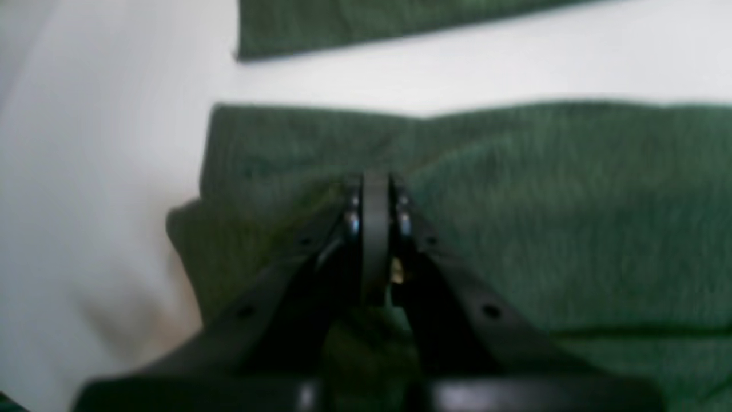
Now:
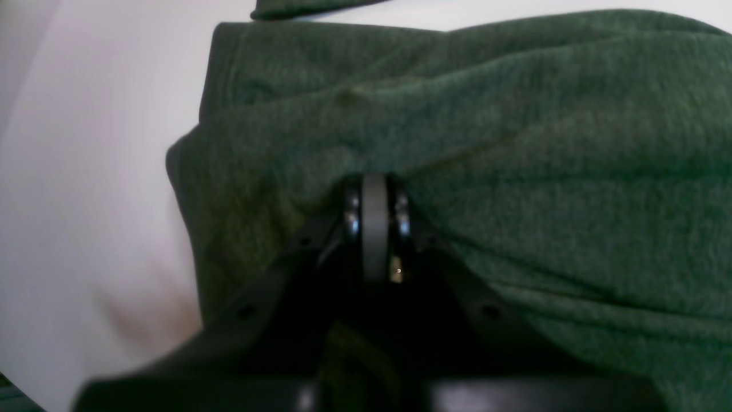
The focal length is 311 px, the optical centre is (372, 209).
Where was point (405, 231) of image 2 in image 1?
on the gripper
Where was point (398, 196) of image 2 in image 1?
on the gripper
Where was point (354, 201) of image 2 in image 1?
on the gripper
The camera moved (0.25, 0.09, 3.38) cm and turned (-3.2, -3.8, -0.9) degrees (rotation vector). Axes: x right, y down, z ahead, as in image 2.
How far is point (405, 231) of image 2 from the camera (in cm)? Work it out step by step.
Same point in image 1: it moves with the camera, so can't triangulate
Estimated depth ≈ 9.6 cm
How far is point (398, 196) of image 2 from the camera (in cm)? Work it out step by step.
Same point in image 1: it moves with the camera, so can't triangulate
Estimated depth ≈ 10.6 cm
